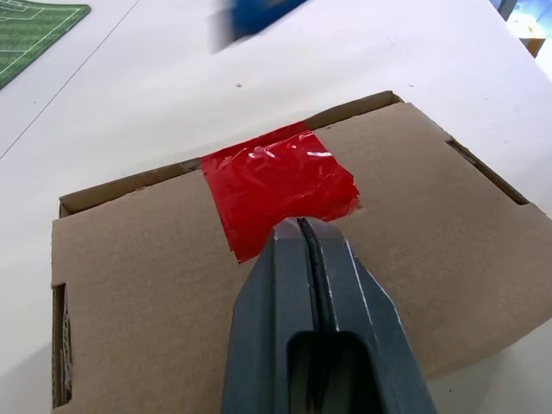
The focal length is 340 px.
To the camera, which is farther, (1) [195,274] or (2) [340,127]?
(2) [340,127]

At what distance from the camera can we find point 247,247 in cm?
10.5

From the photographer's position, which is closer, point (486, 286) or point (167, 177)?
point (486, 286)

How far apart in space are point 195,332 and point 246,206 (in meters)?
0.044

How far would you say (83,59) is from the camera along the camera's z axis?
32.8 centimetres

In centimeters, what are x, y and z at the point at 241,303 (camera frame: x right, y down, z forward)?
(-0.7, 1.8, 6.7)

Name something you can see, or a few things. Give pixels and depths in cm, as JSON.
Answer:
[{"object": "red tape", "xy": [280, 185], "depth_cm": 12.0}]

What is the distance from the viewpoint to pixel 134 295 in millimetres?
97

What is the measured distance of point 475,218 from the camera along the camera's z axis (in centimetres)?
10.5

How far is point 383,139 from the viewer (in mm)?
132

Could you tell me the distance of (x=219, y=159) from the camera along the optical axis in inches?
5.17

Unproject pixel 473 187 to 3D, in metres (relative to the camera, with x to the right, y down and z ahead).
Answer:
(0.067, -0.008, 0.114)

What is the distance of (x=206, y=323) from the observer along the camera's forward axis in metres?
0.089

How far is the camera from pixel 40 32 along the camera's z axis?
0.366 meters

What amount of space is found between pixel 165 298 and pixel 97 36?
377 mm

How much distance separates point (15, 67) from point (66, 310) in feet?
1.094

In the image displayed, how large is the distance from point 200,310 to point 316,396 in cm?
4.1

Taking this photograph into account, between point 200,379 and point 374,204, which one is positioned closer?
point 200,379
